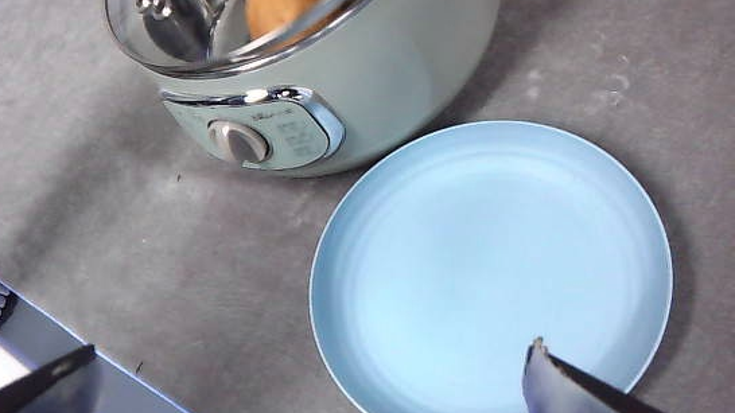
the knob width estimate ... 1.4 inches.
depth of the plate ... 14.5 inches.
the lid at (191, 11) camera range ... 18.3 inches.
